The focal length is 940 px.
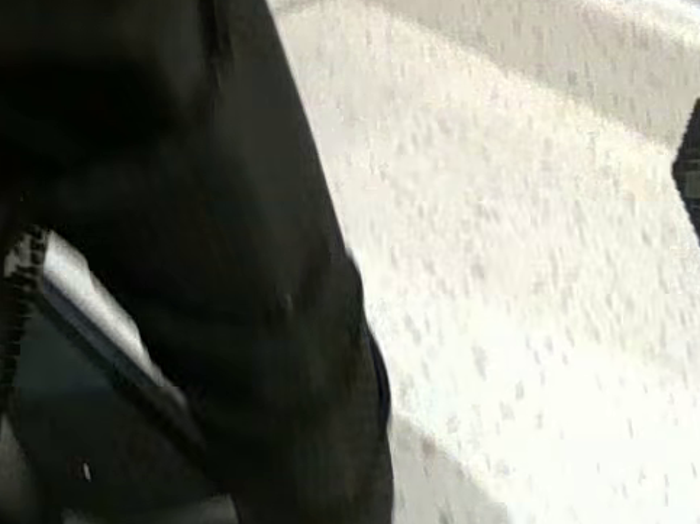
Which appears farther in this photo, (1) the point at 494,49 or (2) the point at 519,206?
(1) the point at 494,49

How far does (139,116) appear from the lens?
0.073 m

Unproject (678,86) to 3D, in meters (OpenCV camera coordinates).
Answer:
(0.105, -0.056, 0.301)

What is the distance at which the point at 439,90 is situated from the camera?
335mm

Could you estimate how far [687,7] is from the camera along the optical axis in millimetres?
297

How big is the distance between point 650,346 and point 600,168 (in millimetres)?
72

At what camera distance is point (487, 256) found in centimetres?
27.8

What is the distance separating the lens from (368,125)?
0.323 metres

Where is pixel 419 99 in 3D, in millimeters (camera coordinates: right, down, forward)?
(24, -58, 331)

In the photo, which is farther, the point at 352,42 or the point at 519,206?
the point at 352,42

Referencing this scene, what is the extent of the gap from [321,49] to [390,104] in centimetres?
4.4

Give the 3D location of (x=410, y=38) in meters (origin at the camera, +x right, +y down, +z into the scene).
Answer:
(0.023, -0.086, 0.357)

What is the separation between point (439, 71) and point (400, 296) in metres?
0.109

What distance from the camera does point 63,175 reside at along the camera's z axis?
2.98 inches

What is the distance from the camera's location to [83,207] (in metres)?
0.079

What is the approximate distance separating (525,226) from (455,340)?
0.049 meters

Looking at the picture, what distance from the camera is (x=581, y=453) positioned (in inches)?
9.23

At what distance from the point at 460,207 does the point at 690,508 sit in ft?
0.359

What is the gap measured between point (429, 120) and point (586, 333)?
10.0 centimetres

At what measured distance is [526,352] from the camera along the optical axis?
0.837ft
